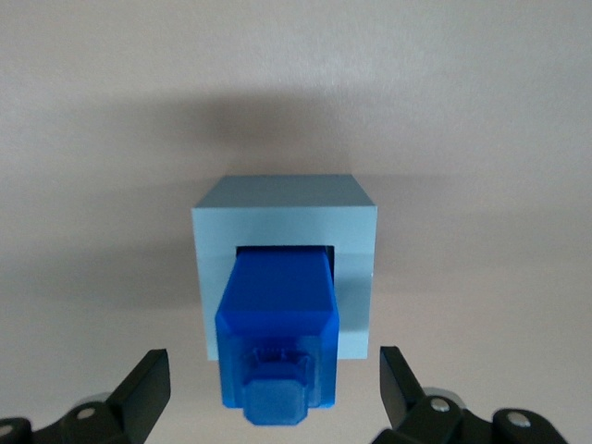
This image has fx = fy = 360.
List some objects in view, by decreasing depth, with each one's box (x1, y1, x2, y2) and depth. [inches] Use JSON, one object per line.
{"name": "light blue square block", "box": [192, 175, 377, 360], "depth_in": 6.8}
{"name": "blue plastic plug", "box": [216, 247, 339, 426], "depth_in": 5.0}

